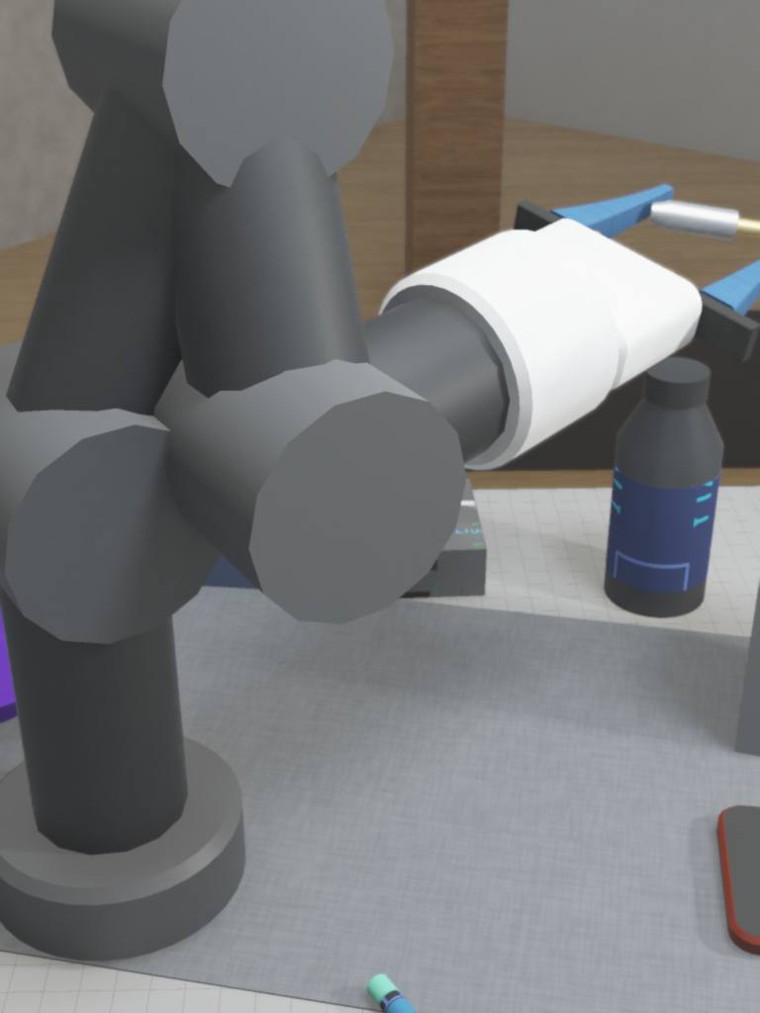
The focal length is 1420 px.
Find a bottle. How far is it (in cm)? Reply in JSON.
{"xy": [664, 495], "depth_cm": 66.7}
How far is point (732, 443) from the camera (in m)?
2.293
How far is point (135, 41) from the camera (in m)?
0.394
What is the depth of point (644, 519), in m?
0.677
